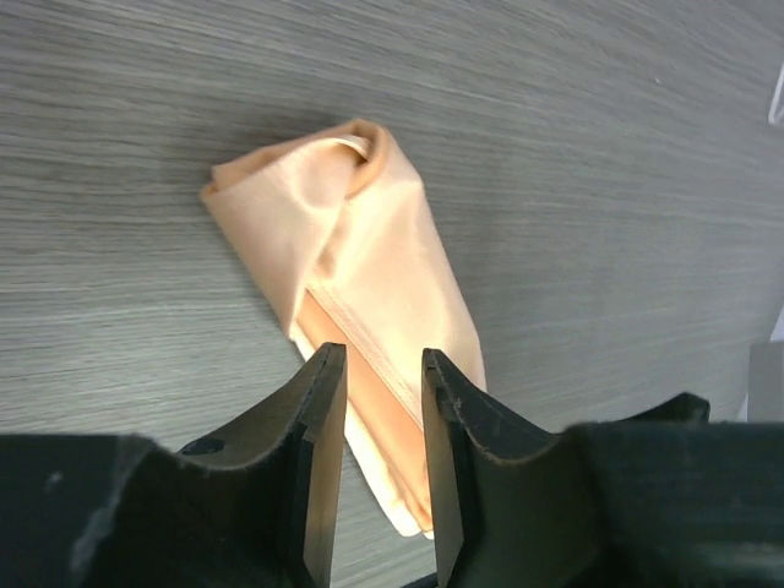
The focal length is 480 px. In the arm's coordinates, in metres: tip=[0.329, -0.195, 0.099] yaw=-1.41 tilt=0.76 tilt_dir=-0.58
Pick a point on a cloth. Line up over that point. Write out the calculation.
Cloth: at (322, 213)
Spot straight below the gripper: (306, 301)
Offset right in the image ≈ 0.003 m
Offset up in the image ≈ 0.037 m
Image right, in the arm's axes = (cos(yaw), sin(yaw)) = (cos(-1.41), sin(-1.41)) = (0.160, -0.987)
Image up, in the arm's axes = (-sin(yaw), cos(yaw)) = (0.987, 0.160)
Move = offset right * image right + offset up * image up = 0.003 * (0.160, -0.987) + 0.037 * (0.987, 0.160) = (0.037, 0.003) m
Target = tip + move = (0.329, -0.195) + (0.037, 0.003) = (0.366, -0.192) m
Distance to move = sqrt(0.037^2 + 0.003^2) = 0.037 m
Lined up before the move (within 0.02 m)? 0.037 >= 0.02, so no
